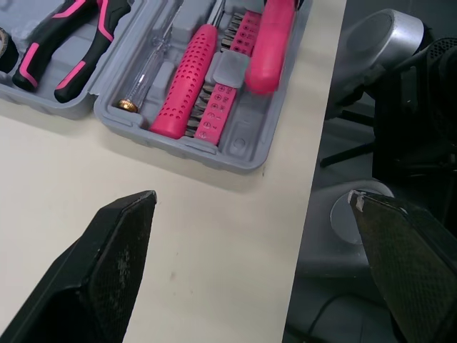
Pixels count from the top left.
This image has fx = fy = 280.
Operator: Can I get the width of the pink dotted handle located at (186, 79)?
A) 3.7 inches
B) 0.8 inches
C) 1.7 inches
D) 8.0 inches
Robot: B)
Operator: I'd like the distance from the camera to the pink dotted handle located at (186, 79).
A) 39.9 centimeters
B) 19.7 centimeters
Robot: B)
